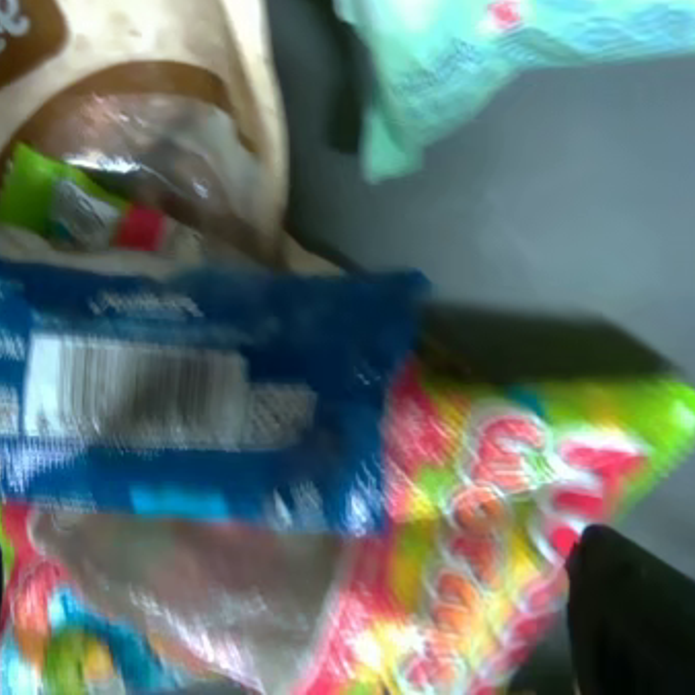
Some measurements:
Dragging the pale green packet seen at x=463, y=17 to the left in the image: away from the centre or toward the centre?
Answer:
Toward the centre
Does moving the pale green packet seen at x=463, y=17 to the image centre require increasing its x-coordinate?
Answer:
No
